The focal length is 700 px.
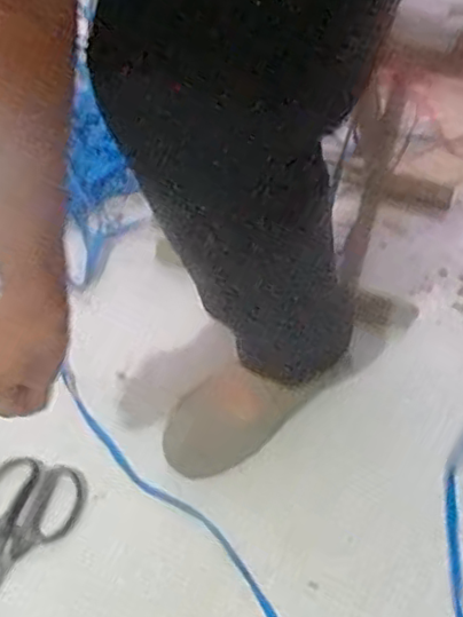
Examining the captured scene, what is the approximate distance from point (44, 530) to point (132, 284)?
1.019ft

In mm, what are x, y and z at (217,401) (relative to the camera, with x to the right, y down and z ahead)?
(-14, 94, 697)

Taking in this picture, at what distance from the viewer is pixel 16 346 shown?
0.459 metres

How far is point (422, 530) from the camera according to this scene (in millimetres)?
633

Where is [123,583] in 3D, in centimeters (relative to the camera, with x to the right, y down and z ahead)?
(-9.7, 24.6, 61.1)

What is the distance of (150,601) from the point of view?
0.602 metres

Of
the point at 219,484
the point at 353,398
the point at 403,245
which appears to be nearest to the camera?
the point at 219,484

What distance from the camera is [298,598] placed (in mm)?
590

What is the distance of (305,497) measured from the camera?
2.190ft

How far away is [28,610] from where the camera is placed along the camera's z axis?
587 mm

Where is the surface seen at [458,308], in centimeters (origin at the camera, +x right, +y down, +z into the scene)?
(26.6, 0.1, 81.1)

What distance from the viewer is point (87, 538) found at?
0.630 m

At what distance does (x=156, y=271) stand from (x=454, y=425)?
1.242 ft

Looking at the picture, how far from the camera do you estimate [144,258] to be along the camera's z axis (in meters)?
0.849

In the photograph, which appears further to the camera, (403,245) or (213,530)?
(403,245)

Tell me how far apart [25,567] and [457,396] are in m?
0.462

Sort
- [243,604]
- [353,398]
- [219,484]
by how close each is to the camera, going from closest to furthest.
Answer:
[243,604] < [219,484] < [353,398]

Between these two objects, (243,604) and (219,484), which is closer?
(243,604)

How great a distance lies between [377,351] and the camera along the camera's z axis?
773 mm

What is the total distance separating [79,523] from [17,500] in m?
0.062

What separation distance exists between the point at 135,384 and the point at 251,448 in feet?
0.479

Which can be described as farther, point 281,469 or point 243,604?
point 281,469

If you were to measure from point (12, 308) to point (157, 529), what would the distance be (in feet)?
0.957
